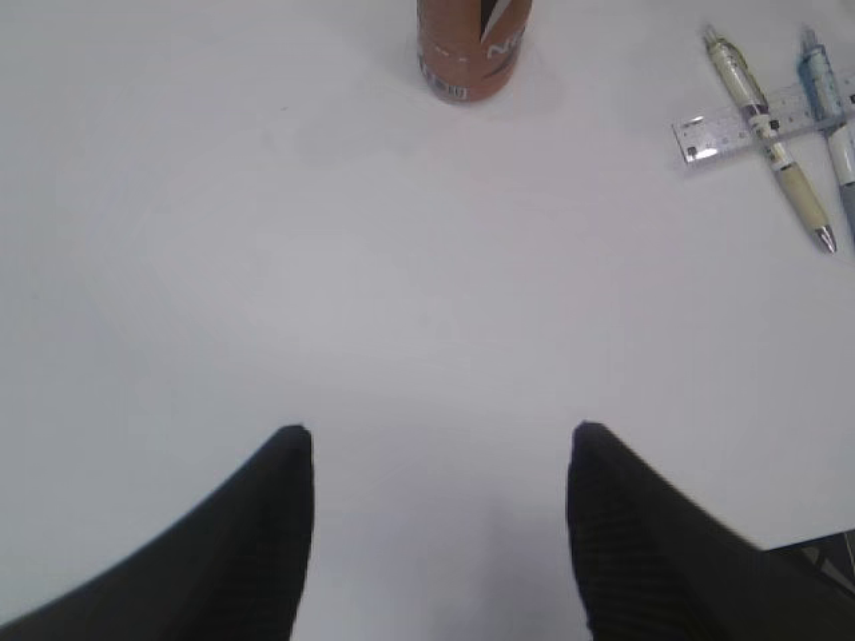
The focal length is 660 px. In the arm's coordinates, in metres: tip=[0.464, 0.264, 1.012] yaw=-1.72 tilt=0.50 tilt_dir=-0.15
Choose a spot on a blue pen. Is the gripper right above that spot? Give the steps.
Blue pen: pixel (815, 67)
Spot straight below the gripper: (433, 414)
Gap right in the picture ≈ 0.219 m
Gap up in the picture ≈ 0.201 m
Picture right, in the arm's axes = (cos(yaw), sin(yaw)) = (cos(-1.72), sin(-1.72)) = (-0.149, -0.989)
Picture up, in the arm's axes = (-sin(yaw), cos(yaw)) = (0.989, -0.149)
Move = gap right * picture right + gap up * picture up = 0.219 * (-0.149, -0.989) + 0.201 * (0.989, -0.149) = (0.166, -0.247) m
Target = tip + move = (0.464, 0.264) + (0.166, -0.247) = (0.630, 0.017) m
Distance to move = sqrt(0.166^2 + (-0.247)^2) = 0.298 m
Lined up (within 0.02 m)? 0.298 >= 0.02, so no
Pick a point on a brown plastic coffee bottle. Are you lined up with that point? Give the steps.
Brown plastic coffee bottle: pixel (470, 39)
Spot straight below the gripper: (433, 414)
Gap right in the picture ≈ 0.016 m
Gap up in the picture ≈ 0.179 m
Picture right, in the arm's axes = (cos(yaw), sin(yaw)) = (cos(-1.72), sin(-1.72)) = (-0.149, -0.989)
Picture up, in the arm's axes = (-sin(yaw), cos(yaw)) = (0.989, -0.149)
Move = gap right * picture right + gap up * picture up = 0.016 * (-0.149, -0.989) + 0.179 * (0.989, -0.149) = (0.175, -0.042) m
Target = tip + move = (0.464, 0.264) + (0.175, -0.042) = (0.639, 0.222) m
Distance to move = sqrt(0.175^2 + (-0.042)^2) = 0.180 m
Lined up (within 0.02 m)? 0.180 >= 0.02, so no
